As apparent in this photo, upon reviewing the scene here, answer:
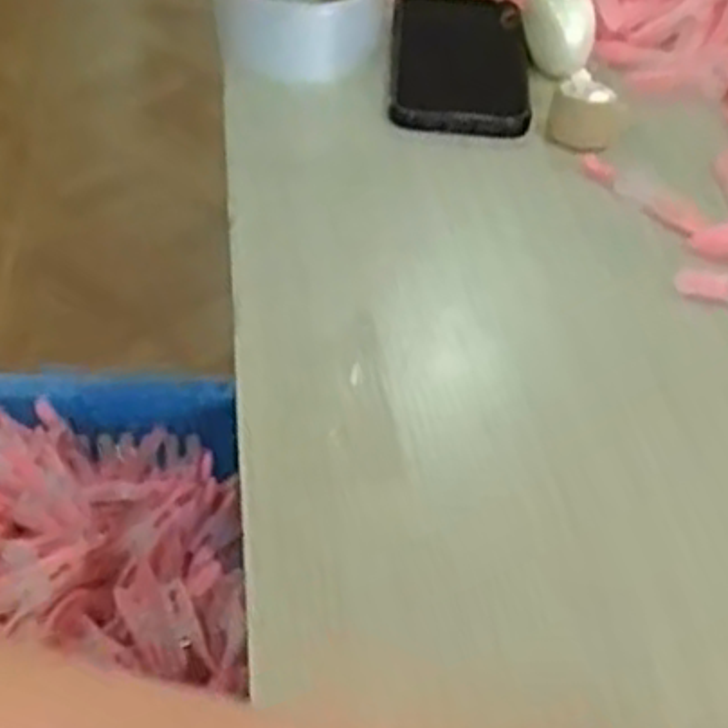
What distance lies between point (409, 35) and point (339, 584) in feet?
1.322

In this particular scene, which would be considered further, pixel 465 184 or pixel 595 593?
pixel 465 184

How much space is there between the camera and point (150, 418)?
95.9cm

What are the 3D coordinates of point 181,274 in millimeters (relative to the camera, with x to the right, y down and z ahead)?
(-242, -118, 1626)

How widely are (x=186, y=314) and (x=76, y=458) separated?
69.8cm

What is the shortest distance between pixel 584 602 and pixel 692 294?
17.6cm

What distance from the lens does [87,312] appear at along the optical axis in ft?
5.326

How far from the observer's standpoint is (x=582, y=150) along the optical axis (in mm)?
619

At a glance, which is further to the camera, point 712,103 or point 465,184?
point 712,103

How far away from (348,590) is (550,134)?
0.308m

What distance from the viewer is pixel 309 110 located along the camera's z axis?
630mm

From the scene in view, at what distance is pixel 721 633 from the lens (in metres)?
0.408

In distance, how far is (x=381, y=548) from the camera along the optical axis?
0.433 m

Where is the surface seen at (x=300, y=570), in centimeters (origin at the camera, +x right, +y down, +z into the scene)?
(-2.2, 7.0, 41.9)

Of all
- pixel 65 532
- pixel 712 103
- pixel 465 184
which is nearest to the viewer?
pixel 465 184

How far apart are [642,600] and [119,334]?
1.277 m

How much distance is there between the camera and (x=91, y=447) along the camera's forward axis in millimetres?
968

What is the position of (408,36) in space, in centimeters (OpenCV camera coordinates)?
(2.6, -19.1, 71.8)

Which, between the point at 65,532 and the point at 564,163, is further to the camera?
the point at 65,532

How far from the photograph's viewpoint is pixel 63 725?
0.992 ft

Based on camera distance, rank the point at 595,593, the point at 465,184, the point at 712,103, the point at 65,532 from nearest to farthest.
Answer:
the point at 595,593, the point at 465,184, the point at 712,103, the point at 65,532

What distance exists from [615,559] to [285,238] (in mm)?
209

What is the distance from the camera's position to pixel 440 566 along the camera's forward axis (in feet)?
1.411
